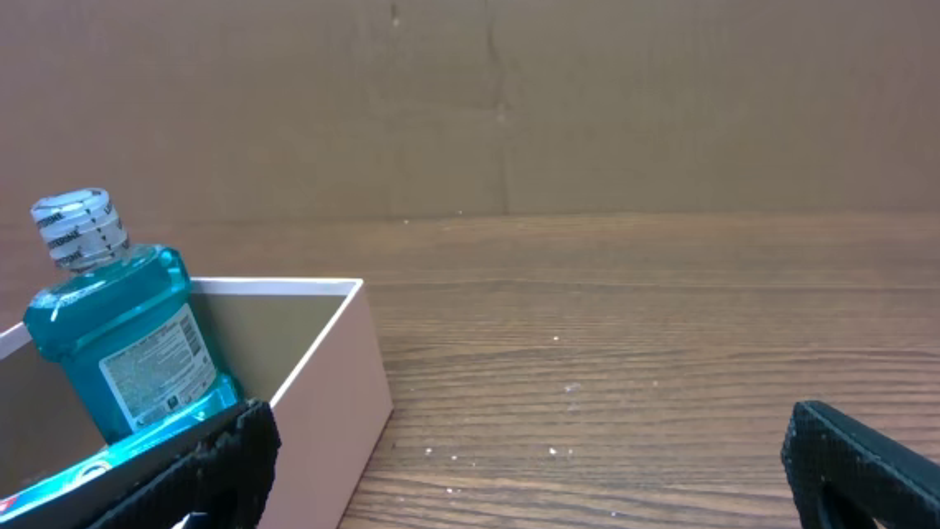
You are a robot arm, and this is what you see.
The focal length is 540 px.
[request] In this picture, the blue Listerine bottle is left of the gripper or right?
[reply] left
